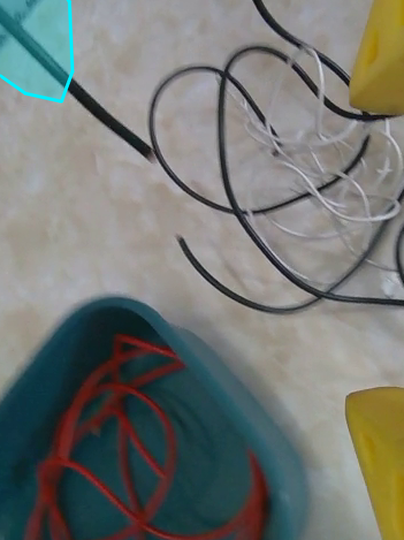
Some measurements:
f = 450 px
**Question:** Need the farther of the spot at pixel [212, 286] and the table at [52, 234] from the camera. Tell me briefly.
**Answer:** My answer is the table at [52, 234].

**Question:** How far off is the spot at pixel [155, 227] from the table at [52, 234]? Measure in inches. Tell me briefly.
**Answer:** Around 4.1 in.

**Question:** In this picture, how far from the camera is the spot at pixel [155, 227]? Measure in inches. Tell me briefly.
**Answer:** It's roughly 12.3 in from the lens.

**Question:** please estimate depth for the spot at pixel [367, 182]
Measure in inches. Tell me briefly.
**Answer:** 9.6 in, roughly.

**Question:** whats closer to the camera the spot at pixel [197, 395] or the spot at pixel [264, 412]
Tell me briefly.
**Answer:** That's the spot at pixel [264, 412].

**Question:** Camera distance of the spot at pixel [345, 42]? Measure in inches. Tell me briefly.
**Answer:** About 10.5 in from the camera.

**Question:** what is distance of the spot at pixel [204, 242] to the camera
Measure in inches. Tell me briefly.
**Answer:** It's roughly 11.4 in from the lens.

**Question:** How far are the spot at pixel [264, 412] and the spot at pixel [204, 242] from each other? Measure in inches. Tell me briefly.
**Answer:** Looks like 4.4 in.

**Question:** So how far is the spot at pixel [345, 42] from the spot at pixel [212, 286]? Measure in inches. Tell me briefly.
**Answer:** About 6.7 in, straight-line.

